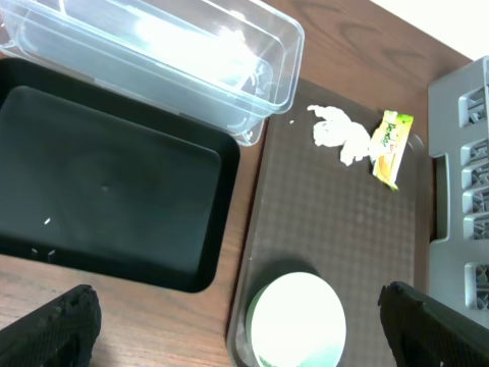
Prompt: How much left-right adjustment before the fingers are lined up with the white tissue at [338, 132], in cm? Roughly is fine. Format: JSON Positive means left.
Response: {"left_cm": -15}

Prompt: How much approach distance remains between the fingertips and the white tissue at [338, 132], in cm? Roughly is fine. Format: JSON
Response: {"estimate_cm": 41}

